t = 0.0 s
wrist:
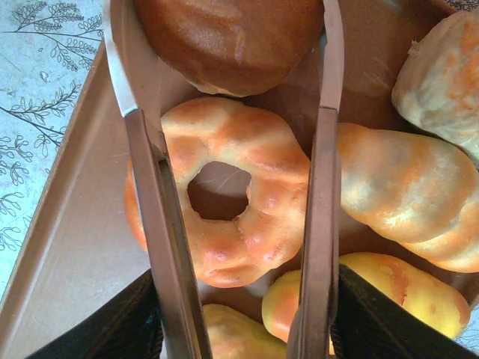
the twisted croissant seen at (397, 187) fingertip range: 0.093 m
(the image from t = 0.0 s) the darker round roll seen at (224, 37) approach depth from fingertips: 0.058 m
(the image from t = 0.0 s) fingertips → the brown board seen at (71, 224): 0.132 m
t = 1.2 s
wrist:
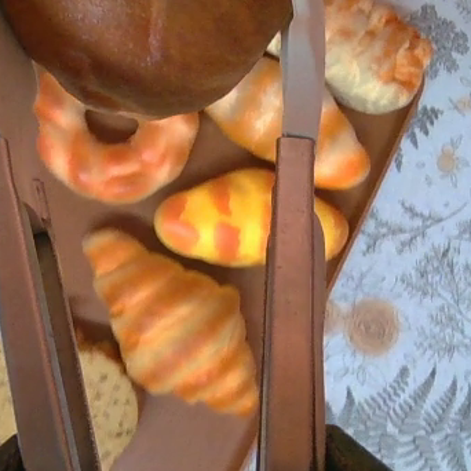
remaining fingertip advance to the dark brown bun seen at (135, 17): 0.058 m
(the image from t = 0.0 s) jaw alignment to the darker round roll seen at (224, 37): left by 0.008 m, up by 0.071 m
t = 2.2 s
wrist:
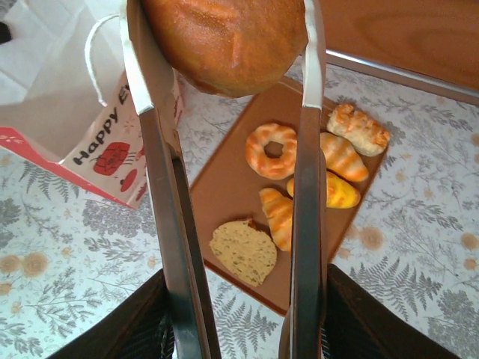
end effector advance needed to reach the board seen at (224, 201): 0.367 m
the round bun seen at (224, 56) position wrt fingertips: left by 0.009 m, up by 0.064 m, forward by 0.056 m
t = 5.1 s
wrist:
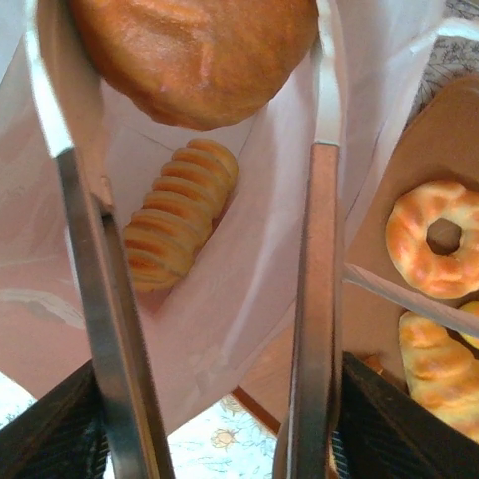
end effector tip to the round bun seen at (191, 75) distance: 0.089 m
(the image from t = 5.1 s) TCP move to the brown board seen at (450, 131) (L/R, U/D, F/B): right by 0.225 m, up by 0.001 m, forward by 0.307 m
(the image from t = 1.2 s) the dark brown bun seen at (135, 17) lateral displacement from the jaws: left by 0.008 m
